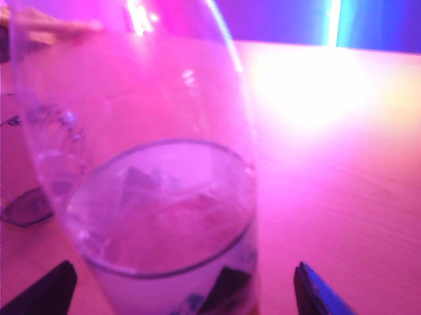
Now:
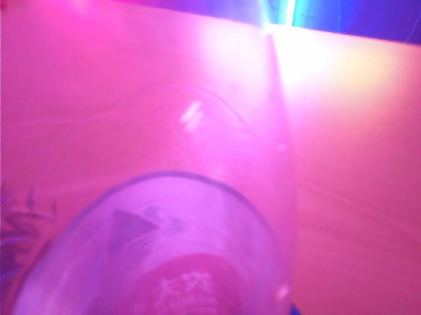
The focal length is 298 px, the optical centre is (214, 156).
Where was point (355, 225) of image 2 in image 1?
[340, 179]
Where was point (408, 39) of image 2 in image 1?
out of view
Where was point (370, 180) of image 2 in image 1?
[362, 150]
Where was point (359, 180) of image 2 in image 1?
[352, 150]
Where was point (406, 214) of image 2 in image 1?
[390, 173]
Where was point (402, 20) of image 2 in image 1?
out of view
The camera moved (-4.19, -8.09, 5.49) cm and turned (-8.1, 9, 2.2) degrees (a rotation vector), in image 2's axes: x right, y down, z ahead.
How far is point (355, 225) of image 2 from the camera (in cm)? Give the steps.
Same point in image 1: (340, 179)
Lens distortion: small
With the camera's turn undone = (340, 179) rotated by (8.1, -9, -2.2) degrees = (288, 133)
Disparity in y = 133 − 225 = -92 px
Pixels from centre = 133 − 156 = -23 px
Depth = (focal length × move down − pixels from centre × move ahead) / disparity = (298 × (-8.09) − (-23) × 5.49) / (-92) = (-2410.82 − (-126.27)) / (-92) = -2284.55 / (-92) = 24.8 cm
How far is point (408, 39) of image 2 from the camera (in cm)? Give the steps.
Same point in image 1: out of view, so can't triangulate
Depth by eye ≈ 148.4 cm
